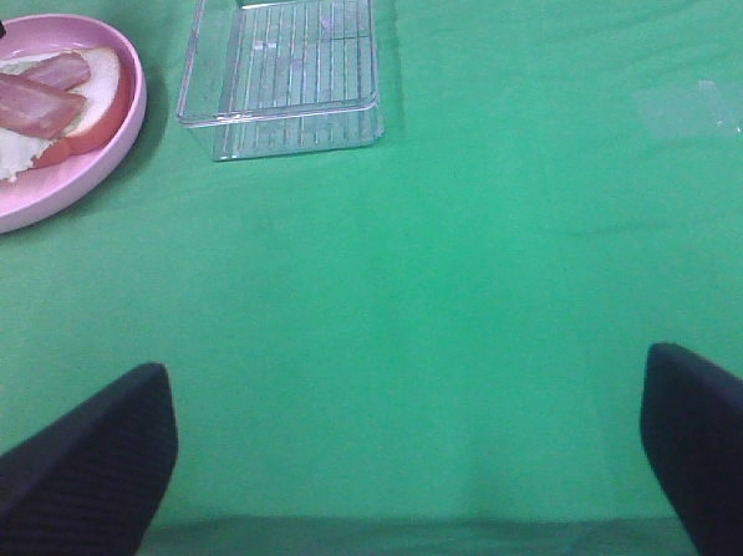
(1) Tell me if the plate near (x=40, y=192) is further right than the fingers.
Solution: no
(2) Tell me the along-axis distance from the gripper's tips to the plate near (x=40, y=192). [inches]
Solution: Close to 12.3 in.
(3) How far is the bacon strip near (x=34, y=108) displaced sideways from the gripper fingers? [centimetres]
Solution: 24.6 cm left.
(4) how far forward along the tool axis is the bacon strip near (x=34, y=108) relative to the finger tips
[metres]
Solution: I'd say 0.344 m.
